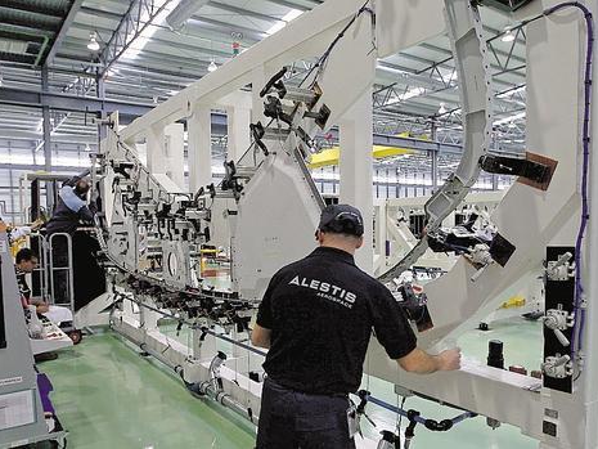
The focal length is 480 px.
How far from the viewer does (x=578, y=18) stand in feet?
4.60

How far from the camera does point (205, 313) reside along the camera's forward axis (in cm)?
358

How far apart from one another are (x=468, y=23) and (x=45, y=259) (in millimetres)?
5570

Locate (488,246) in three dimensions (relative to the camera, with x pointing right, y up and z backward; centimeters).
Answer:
(67, -8, -170)

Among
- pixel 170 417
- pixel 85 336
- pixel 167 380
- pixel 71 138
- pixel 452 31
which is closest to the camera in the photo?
pixel 452 31

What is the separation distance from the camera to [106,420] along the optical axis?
12.3 feet

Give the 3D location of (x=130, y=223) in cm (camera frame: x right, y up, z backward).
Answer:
(-185, 1, -517)

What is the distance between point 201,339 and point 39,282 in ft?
10.9

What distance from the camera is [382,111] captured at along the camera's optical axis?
1502 centimetres

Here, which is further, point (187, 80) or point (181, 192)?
point (187, 80)

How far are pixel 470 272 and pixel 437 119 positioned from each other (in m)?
15.3

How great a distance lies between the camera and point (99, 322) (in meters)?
6.81

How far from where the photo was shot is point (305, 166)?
101 inches

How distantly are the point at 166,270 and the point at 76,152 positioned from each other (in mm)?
22266

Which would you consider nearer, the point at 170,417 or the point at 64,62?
the point at 170,417

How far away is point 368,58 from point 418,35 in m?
0.27

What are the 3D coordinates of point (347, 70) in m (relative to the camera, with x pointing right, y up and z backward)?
(0.23, 0.71, -2.20)

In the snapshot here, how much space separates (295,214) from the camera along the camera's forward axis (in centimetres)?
255

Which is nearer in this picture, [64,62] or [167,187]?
[167,187]

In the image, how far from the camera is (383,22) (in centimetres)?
202

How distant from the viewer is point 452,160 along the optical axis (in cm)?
2174

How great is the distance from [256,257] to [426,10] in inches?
66.0

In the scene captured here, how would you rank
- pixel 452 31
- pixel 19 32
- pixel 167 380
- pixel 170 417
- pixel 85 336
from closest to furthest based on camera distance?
pixel 452 31
pixel 170 417
pixel 167 380
pixel 85 336
pixel 19 32
